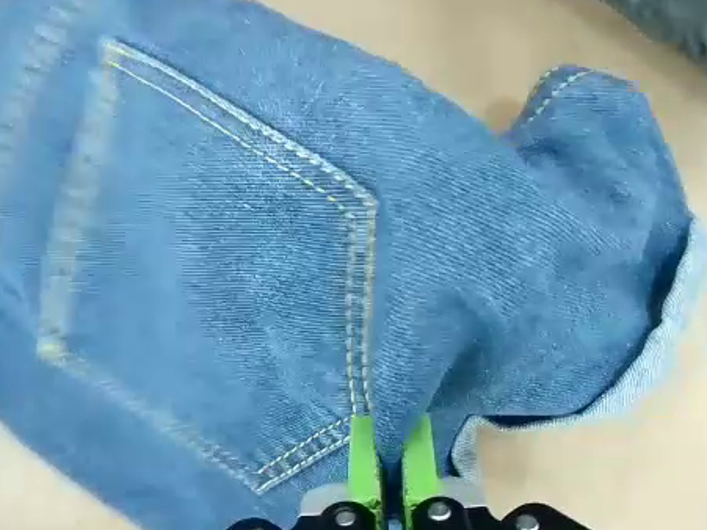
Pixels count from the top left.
point column 279, row 102 distance from lens: 139 millimetres
point column 588, row 483 minus the back pocket @ column 206, row 253 depth: 78 millimetres
camera range to point column 298, row 449: 182 millimetres
point column 367, row 416 observed depth: 139 millimetres
